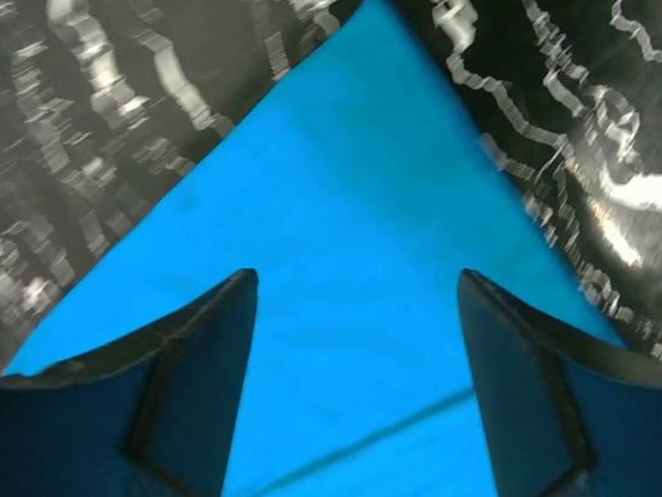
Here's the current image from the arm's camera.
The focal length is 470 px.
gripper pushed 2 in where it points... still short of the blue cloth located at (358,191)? yes
